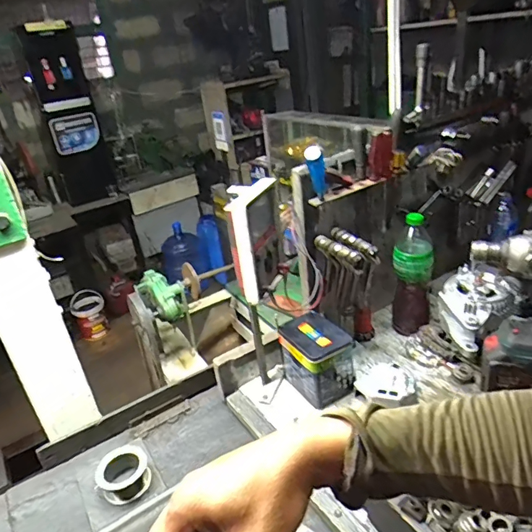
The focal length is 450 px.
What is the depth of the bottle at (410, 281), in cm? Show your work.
Edges: (413, 212), (413, 334)
Real size ≈ 25.6 cm
Size in pixels = 334 - 212 = 122 px
Distance from the camera = focal length * real size / size in pixels = 450 * 25.6 / 122 = 94.4 cm
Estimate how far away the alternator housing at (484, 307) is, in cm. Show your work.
Edges: (514, 277), (453, 341)
Real size ≈ 17.7 cm
Size in pixels = sqrt((514 - 453)^2 + (341 - 277)^2) = 88 px
Distance from the camera = focal length * real size / size in pixels = 450 * 17.7 / 88 = 90.5 cm
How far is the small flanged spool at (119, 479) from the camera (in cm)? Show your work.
Edges: (123, 445), (123, 505)
Real size ≈ 7.9 cm
Size in pixels = 505 - 445 = 60 px
Distance from the camera = focal length * real size / size in pixels = 450 * 7.9 / 60 = 59.2 cm
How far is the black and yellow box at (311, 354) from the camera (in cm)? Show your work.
Edges: (316, 312), (316, 408)
Real size ≈ 18.4 cm
Size in pixels = 408 - 312 = 96 px
Distance from the camera = focal length * real size / size in pixels = 450 * 18.4 / 96 = 86.2 cm
